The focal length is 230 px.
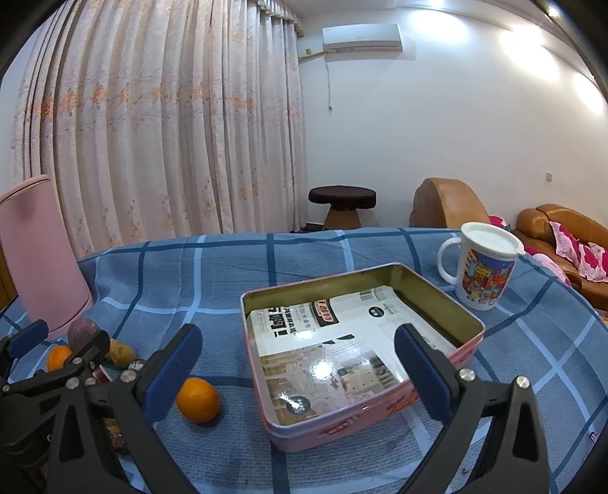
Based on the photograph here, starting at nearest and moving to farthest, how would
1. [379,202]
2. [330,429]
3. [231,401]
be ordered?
1. [330,429]
2. [231,401]
3. [379,202]

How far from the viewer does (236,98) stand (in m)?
1.35

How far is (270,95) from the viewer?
168.7 cm

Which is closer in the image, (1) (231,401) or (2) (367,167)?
(1) (231,401)

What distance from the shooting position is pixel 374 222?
8.117 feet

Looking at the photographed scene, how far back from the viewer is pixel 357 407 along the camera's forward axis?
0.11 meters

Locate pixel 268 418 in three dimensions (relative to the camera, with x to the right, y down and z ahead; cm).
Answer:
(-1.7, 9.1, 11.1)

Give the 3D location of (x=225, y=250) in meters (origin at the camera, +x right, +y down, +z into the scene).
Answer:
(-0.101, -0.013, 0.320)

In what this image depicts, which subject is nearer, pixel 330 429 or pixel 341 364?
pixel 330 429

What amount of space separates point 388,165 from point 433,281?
2244 millimetres

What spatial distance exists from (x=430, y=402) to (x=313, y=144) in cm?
266.4

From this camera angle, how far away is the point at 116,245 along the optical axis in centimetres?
83.6

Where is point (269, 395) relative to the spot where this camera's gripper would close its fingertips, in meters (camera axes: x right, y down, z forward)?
(-0.024, 0.076, 0.040)

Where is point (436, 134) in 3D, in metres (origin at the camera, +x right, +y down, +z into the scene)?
(1.401, -1.257, 1.770)

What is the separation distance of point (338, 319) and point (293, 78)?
2.50 m

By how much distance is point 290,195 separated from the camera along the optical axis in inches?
90.59

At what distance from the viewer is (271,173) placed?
2005 millimetres

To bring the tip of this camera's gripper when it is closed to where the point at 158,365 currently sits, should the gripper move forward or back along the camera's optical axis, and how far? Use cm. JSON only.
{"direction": "back", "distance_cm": 6.1}

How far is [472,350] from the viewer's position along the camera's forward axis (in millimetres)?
148

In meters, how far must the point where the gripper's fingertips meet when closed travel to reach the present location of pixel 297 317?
0.13

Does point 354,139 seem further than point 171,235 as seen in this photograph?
Yes

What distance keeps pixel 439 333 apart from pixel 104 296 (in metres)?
0.47

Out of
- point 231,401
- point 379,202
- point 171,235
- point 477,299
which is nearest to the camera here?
point 231,401

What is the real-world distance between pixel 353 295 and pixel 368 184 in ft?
7.66

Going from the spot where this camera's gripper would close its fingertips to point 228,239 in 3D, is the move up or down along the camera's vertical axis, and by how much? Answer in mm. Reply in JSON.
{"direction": "up", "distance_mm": 68}

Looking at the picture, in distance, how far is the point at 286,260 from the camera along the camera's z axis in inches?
12.51

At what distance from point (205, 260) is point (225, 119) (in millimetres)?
1420
